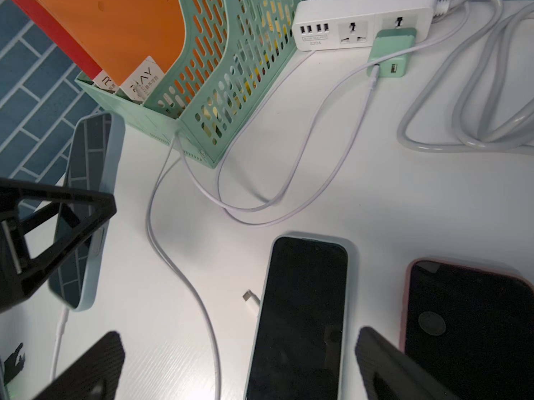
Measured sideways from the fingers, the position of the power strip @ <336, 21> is 12.7 cm to the right.
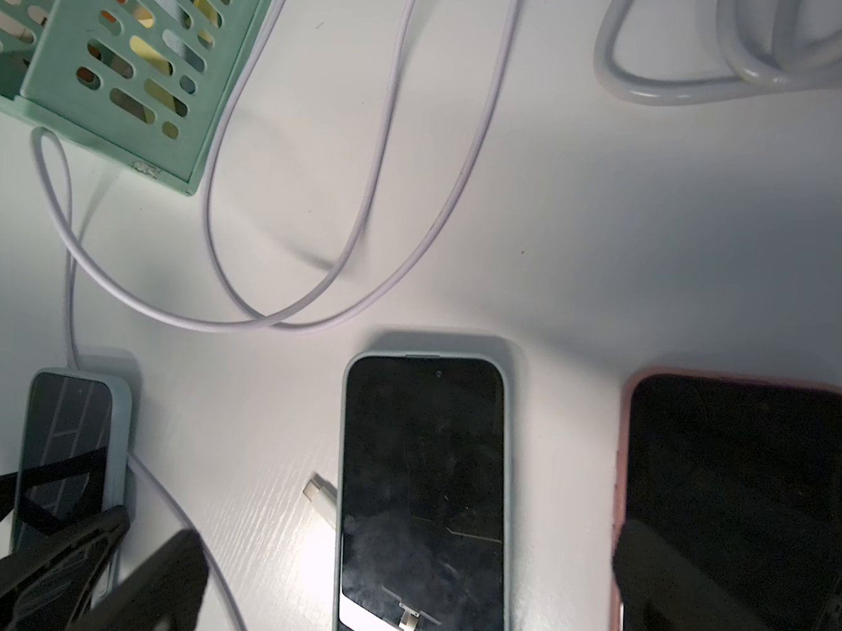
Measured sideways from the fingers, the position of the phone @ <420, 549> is 0.8 cm to the right.
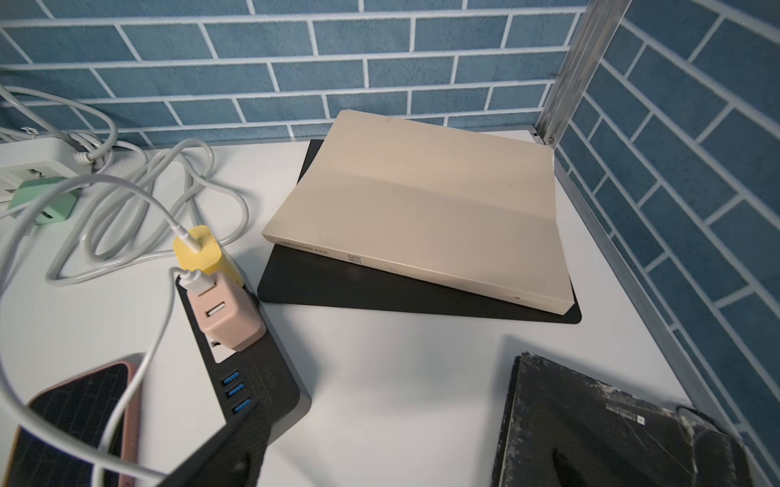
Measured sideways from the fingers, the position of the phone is 24.9 cm to the left.
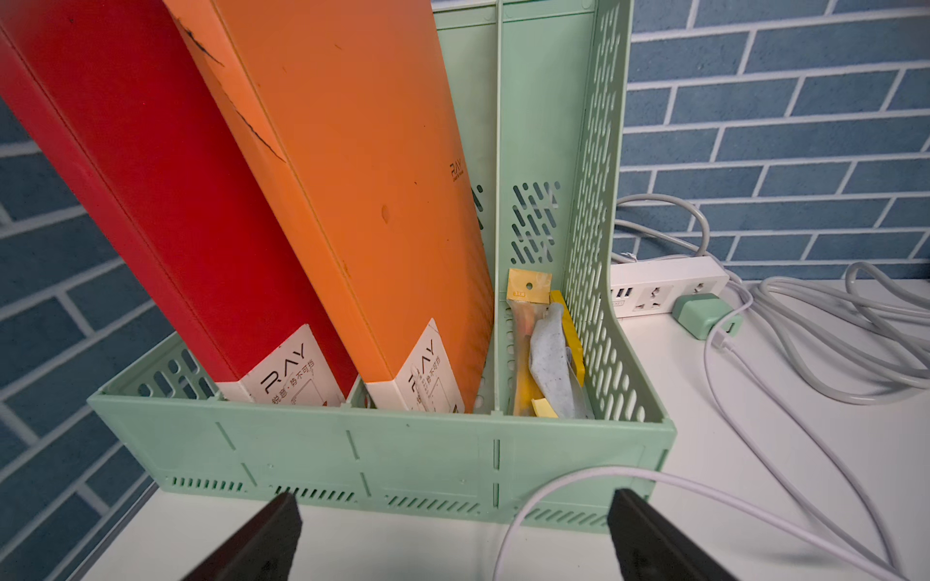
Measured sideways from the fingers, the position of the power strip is 20.3 cm to the right.
